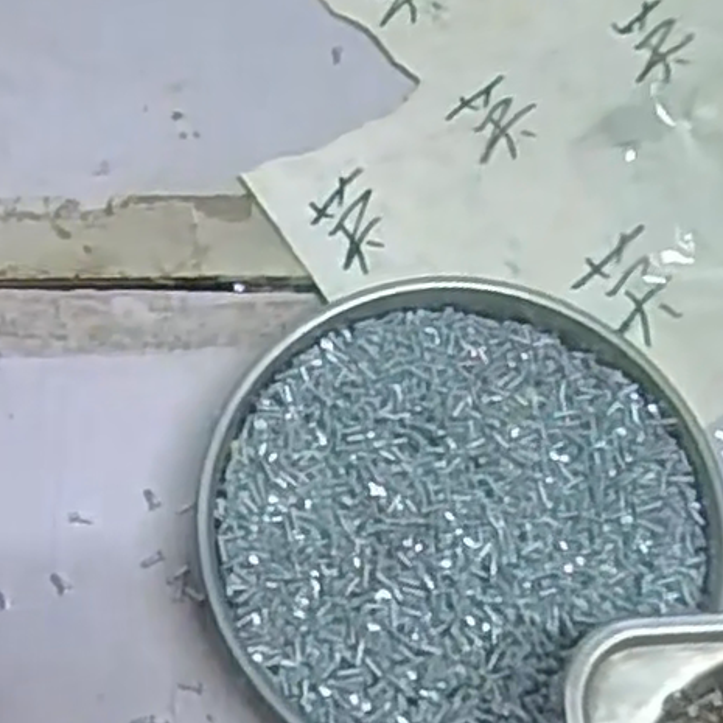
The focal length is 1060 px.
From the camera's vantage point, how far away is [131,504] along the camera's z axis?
0.297 meters

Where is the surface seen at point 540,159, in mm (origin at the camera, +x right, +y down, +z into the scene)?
(60, -68, 357)

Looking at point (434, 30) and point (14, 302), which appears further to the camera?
point (434, 30)

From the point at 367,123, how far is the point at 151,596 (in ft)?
0.553

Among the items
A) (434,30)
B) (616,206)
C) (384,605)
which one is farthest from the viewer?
(434,30)

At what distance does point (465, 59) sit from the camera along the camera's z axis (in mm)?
371

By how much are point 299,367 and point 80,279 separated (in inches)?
3.07

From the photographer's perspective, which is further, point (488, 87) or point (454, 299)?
point (488, 87)

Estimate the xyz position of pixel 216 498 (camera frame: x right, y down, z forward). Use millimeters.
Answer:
(-38, 36, 284)

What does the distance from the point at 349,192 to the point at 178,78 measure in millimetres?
75

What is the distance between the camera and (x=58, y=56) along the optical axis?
1.200 ft

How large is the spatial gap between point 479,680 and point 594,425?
0.079 metres

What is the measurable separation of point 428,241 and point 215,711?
15.4 centimetres

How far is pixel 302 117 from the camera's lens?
359mm

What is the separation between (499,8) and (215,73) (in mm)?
108

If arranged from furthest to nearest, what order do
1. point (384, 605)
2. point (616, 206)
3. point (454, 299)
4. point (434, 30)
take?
point (434, 30) → point (616, 206) → point (454, 299) → point (384, 605)

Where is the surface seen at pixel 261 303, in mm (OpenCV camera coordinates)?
(-31, -18, 332)

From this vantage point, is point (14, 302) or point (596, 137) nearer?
point (14, 302)

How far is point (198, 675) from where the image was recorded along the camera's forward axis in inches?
10.94

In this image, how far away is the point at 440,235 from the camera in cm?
34.1

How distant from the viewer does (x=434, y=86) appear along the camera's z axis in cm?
36.3

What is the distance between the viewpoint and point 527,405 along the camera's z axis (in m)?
0.308

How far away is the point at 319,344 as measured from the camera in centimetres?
30.4
